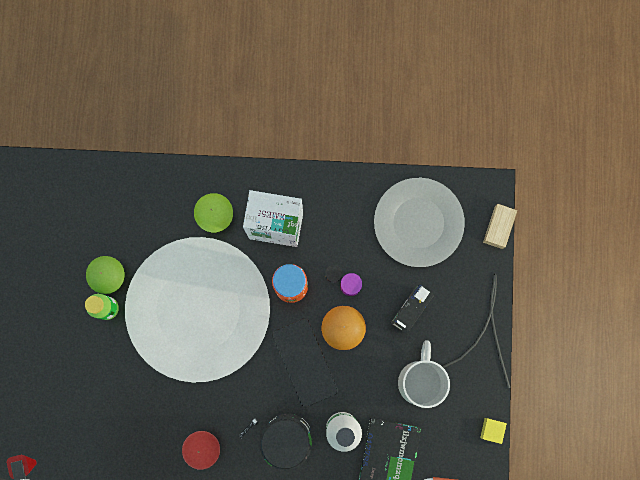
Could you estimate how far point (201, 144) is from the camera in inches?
101.18

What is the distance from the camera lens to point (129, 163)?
187.4 cm

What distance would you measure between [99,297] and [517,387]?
118.7 centimetres

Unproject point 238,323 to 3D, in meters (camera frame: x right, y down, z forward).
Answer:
(-0.151, 0.155, 1.830)

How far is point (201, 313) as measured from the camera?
1833mm

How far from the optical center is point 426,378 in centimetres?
181.8

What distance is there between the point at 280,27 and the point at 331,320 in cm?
110.6

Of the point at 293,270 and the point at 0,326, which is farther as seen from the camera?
the point at 0,326

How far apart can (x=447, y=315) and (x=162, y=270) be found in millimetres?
536

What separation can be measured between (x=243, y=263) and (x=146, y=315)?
0.203m

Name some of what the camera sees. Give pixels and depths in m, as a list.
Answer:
- box (273, 218): 1.698 m
- bottle (101, 306): 1.728 m

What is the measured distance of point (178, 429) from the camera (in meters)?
1.810

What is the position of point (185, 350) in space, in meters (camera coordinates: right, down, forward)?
(-0.248, 0.204, 1.824)

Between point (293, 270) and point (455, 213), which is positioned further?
point (455, 213)

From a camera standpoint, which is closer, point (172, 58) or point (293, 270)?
point (293, 270)

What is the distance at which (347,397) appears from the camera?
1817 mm

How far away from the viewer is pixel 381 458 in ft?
5.787

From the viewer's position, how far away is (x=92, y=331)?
1833 mm
